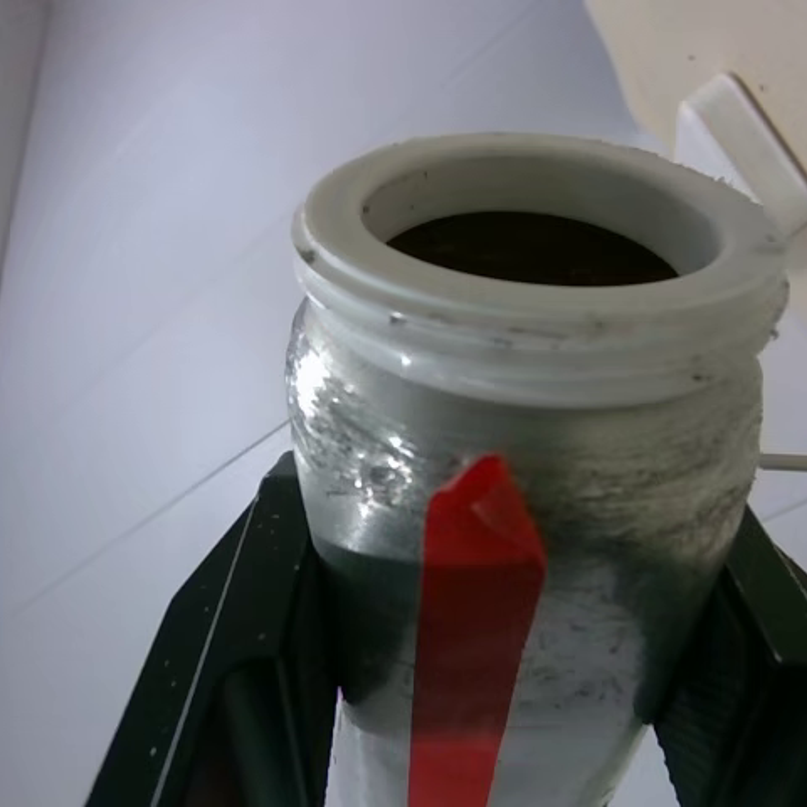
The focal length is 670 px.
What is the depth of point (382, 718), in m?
0.073
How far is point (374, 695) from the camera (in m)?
0.071
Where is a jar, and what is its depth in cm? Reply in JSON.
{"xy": [533, 488], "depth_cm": 5.4}
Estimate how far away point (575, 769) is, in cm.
7.6
